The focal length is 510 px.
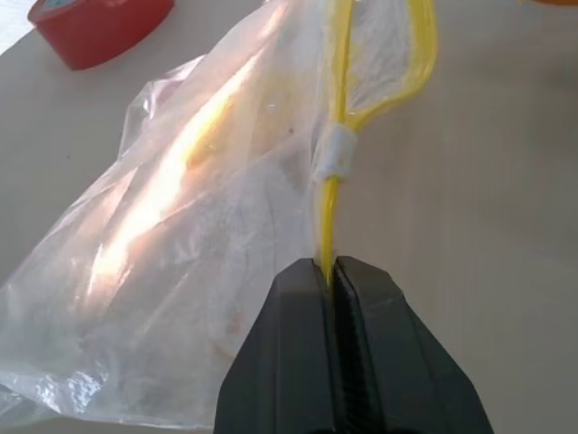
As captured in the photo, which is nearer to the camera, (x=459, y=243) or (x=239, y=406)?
(x=239, y=406)

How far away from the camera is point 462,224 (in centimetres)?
15.8

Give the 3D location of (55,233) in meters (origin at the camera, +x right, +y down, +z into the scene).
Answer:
(-0.106, 0.008, 0.226)

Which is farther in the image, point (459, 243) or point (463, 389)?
point (459, 243)

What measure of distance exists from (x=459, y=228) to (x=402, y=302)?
0.087 m

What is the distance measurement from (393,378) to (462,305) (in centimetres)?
8.2

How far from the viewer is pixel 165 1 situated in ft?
1.328

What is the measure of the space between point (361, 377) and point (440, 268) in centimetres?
9.0

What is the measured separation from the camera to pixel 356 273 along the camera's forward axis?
0.087 metres

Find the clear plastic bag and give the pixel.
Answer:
[215, 206]

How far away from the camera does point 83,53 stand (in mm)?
396

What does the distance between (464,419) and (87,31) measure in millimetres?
403

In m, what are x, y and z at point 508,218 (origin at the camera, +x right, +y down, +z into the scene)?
(0.065, 0.000, 0.153)

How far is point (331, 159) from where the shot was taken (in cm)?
10.3

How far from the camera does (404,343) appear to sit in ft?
0.231

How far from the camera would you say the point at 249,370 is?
0.068 m

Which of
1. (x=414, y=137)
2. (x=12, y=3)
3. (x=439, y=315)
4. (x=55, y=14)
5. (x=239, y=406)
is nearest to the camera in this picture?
(x=239, y=406)

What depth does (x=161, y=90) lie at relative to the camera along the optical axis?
11.09 inches
